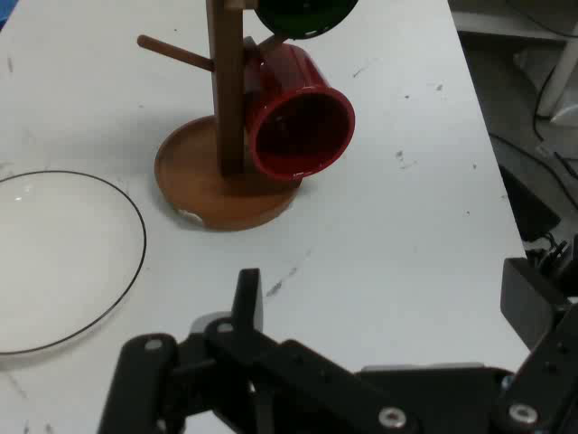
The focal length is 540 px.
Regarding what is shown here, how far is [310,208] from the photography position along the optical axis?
1.744 feet

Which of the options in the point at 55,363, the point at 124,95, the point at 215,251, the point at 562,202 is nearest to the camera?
the point at 55,363

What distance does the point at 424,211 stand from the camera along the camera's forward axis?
0.542 metres

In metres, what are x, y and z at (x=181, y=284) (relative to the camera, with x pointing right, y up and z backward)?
(-0.093, -0.058, -0.467)

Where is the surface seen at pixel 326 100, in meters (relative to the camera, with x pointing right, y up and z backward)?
(0.033, 0.105, -0.498)

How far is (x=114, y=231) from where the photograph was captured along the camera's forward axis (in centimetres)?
48.9

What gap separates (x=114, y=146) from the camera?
1.850ft

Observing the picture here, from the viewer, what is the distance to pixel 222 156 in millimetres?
506

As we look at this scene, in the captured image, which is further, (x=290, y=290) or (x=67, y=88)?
(x=67, y=88)

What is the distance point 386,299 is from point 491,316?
91 millimetres

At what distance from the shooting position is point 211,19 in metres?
0.402

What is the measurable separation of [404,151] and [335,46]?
0.652 ft

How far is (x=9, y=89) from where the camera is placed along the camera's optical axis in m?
0.605

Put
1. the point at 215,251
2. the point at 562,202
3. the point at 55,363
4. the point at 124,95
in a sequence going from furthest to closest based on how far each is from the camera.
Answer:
the point at 562,202 > the point at 124,95 > the point at 215,251 > the point at 55,363

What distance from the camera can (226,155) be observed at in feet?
1.654

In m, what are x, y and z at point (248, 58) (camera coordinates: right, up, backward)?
(-0.033, 0.128, -0.445)

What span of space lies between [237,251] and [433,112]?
0.300 m

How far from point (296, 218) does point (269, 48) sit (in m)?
0.162

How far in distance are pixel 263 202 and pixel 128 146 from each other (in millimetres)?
159

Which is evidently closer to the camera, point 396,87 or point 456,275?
point 456,275

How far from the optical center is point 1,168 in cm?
53.3

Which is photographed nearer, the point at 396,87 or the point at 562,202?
the point at 396,87

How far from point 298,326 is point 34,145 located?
1.077 ft
